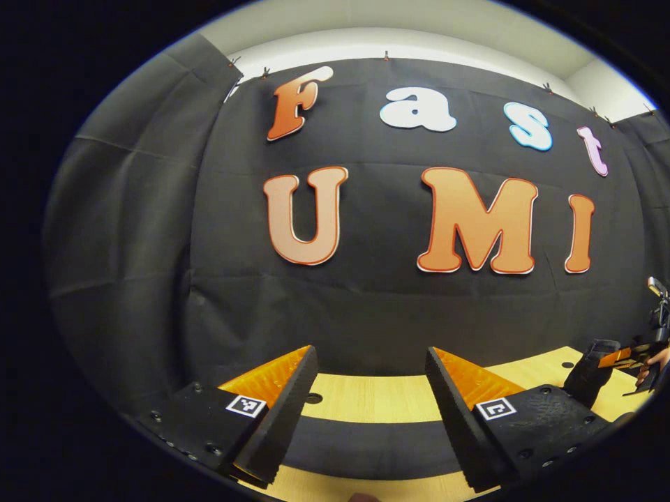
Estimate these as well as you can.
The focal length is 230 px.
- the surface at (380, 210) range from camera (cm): 64
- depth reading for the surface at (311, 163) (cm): 71
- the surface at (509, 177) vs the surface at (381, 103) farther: surface at (381, 103)
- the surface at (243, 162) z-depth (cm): 77
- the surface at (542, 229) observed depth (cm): 49
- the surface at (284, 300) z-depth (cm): 75
